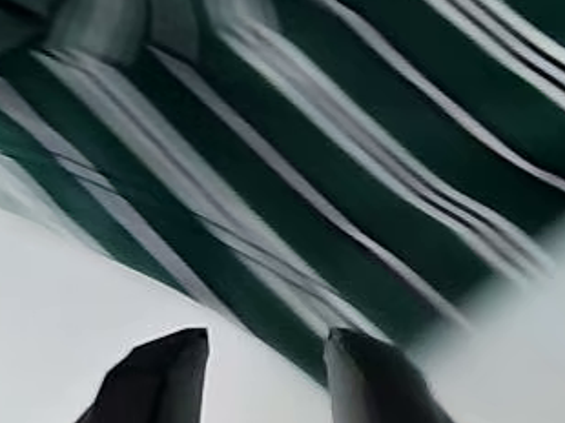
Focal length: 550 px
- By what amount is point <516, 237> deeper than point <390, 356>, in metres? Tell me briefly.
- Approximately 0.093 m.
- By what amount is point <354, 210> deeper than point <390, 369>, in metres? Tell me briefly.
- Approximately 0.098 m.
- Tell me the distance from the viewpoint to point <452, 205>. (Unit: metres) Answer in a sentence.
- That's 0.172 m.
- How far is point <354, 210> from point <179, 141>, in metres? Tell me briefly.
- ~0.058 m
